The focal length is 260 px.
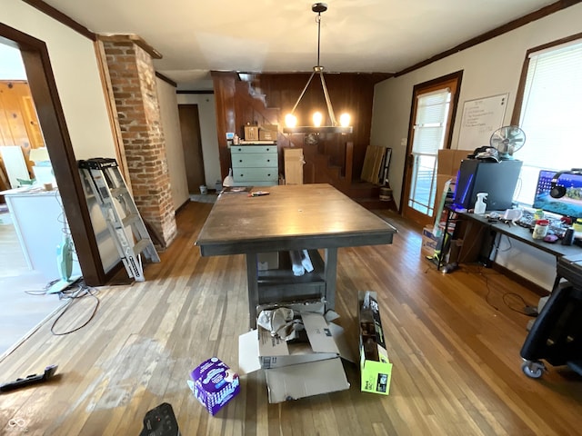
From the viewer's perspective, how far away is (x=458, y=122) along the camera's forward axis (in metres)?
3.36

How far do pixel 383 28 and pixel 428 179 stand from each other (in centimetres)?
228

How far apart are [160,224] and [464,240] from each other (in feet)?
12.0

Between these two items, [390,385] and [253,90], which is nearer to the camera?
[390,385]

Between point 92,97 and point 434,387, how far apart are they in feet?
12.4

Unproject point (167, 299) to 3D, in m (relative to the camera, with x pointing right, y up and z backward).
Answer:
(-1.13, -0.75, -2.44)

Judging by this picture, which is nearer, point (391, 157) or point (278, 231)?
point (278, 231)

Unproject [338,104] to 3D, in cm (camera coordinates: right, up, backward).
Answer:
(99, 234, -546)

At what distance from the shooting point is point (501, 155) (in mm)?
2479

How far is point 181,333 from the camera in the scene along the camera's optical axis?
78.4 inches

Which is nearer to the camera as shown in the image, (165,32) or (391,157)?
(165,32)

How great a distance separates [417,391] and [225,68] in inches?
190

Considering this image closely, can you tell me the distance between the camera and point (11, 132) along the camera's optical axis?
200 inches

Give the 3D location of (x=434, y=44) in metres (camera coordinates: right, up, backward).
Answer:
(1.73, 2.10, -3.20)

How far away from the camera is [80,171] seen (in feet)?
8.11

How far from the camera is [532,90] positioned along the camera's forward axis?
2.41m

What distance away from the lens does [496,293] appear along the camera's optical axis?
2.45 meters

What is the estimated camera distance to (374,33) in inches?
110

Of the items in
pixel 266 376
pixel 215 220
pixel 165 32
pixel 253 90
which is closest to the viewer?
pixel 266 376

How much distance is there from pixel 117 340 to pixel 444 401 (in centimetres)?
217

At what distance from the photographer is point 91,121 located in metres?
2.65

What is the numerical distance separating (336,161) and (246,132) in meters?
2.08

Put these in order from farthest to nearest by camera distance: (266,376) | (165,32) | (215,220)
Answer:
1. (165,32)
2. (215,220)
3. (266,376)
